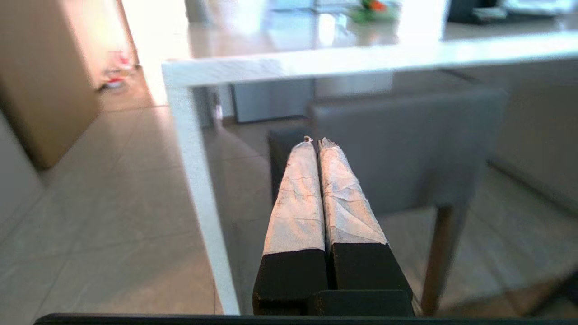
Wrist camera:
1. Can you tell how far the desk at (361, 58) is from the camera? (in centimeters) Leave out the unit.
49
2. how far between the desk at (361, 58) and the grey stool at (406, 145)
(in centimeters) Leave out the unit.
17
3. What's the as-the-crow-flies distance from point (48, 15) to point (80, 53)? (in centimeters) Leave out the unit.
41
